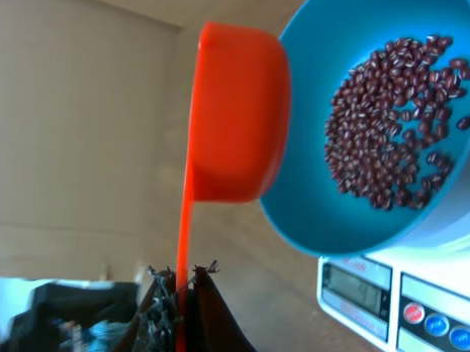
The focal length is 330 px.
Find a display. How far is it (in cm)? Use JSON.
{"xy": [360, 291], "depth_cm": 24.6}
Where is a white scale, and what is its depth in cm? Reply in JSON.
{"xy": [423, 296], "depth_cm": 20.2}
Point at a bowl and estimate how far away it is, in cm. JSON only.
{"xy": [347, 20], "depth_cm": 21.5}
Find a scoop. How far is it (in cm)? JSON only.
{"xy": [241, 100], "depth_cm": 9.2}
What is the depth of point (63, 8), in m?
0.809
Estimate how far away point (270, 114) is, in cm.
9.3
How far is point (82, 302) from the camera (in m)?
0.286
